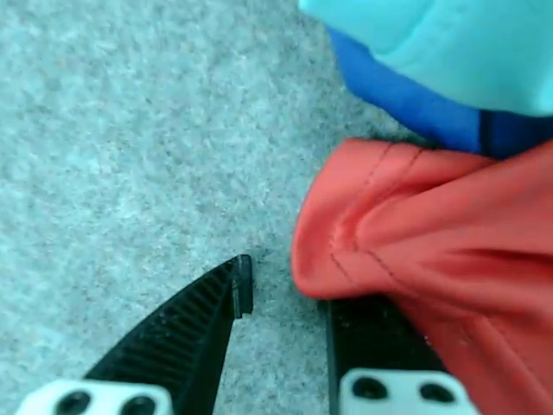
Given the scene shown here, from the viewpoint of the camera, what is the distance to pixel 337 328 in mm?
94

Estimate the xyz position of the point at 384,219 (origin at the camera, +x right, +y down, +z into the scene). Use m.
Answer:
(0.029, 0.004, 0.097)

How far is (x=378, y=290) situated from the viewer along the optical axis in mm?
101

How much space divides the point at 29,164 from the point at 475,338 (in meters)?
0.14

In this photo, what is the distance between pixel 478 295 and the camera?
0.301 ft

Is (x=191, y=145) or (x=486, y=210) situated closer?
(x=486, y=210)

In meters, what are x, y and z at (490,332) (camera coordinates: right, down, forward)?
(0.056, 0.033, 0.098)

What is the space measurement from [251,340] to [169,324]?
0.04 metres

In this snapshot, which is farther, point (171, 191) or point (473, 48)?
point (171, 191)

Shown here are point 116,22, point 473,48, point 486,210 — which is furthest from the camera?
point 116,22

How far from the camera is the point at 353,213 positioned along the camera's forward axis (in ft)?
0.33

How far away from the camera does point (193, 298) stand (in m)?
0.11

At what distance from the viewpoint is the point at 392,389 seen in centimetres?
7.4

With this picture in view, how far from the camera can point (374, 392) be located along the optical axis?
7.6cm

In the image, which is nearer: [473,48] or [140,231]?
[473,48]

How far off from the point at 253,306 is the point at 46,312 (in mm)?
69

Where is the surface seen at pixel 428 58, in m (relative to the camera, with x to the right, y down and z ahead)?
(0.027, -0.024, 0.066)

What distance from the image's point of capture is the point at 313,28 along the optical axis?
106mm

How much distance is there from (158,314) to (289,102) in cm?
6.7

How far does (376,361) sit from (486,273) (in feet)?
0.11

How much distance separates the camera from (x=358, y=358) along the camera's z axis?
8.4 centimetres

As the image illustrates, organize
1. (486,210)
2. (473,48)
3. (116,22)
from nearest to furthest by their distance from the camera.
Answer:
(473,48) < (486,210) < (116,22)

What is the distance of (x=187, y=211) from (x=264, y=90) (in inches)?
1.67
